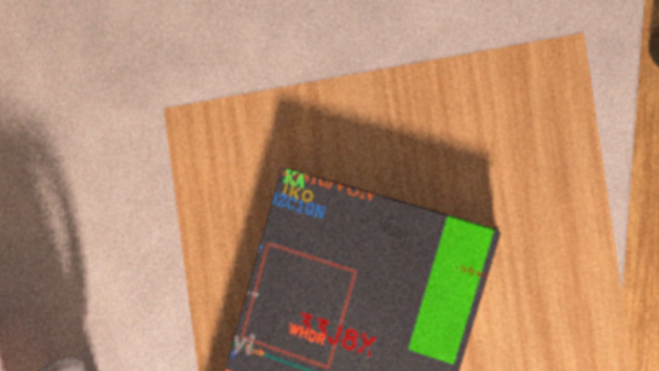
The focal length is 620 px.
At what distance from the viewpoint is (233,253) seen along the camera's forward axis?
0.398 metres

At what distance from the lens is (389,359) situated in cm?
35.2

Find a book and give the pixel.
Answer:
[345, 347]

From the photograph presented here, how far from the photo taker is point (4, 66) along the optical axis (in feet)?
1.438

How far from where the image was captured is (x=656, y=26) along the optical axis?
3.235 ft

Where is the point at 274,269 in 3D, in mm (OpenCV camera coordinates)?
(-33, 50, 369)

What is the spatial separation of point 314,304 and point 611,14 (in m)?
0.238

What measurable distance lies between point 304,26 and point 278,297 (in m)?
0.167

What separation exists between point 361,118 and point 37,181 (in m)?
0.229

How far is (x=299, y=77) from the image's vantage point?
0.389 metres

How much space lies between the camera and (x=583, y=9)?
1.150 feet

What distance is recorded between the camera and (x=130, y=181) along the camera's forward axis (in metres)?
0.416

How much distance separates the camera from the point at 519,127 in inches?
14.10

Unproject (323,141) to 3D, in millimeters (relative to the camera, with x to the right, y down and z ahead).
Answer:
(-4, -27, 385)
